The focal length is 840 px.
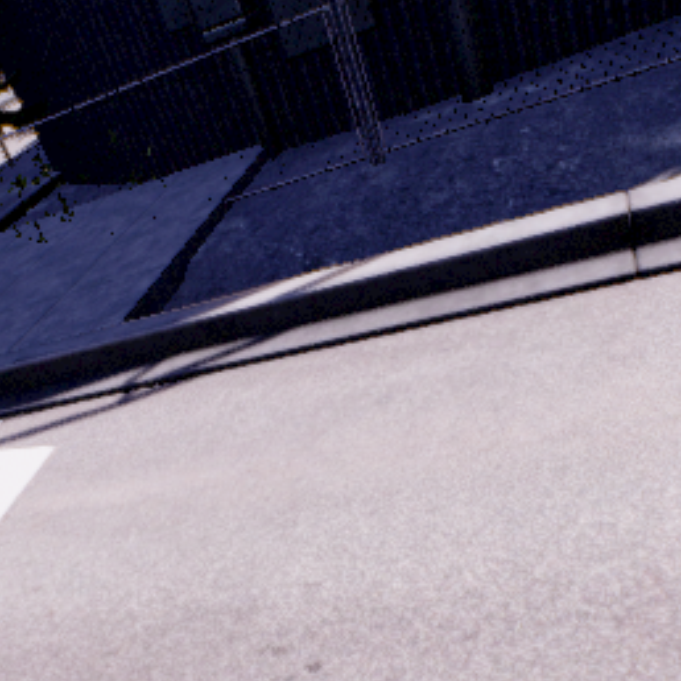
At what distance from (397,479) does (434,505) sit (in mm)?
352

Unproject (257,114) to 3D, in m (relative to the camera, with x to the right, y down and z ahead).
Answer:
(-1.07, -2.60, 11.15)

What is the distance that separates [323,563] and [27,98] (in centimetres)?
1298

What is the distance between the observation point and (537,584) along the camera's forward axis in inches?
134

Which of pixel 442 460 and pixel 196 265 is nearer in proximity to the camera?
pixel 442 460

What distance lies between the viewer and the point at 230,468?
5.03 m

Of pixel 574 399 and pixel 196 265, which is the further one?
pixel 196 265

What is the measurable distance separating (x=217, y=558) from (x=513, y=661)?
1.76 metres

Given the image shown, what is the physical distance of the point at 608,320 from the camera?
203 inches

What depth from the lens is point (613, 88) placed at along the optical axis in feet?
28.7

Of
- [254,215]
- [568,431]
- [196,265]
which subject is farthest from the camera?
[254,215]

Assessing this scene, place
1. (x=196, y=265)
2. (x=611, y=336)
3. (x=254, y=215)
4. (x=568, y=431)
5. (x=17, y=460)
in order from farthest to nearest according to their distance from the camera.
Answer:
1. (x=254, y=215)
2. (x=196, y=265)
3. (x=17, y=460)
4. (x=611, y=336)
5. (x=568, y=431)

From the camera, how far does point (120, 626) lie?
3.97 meters

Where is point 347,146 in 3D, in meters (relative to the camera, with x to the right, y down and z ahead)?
(0.02, -2.08, 10.50)

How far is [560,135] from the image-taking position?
8337 millimetres

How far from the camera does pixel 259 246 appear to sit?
8430mm

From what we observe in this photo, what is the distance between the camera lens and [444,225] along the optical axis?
317 inches

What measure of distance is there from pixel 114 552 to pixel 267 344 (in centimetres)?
220

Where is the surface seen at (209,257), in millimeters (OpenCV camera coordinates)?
(-1315, -734, 8619)

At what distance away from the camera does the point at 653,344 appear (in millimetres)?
4767

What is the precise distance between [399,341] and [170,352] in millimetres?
2045

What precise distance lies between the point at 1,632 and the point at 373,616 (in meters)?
2.17
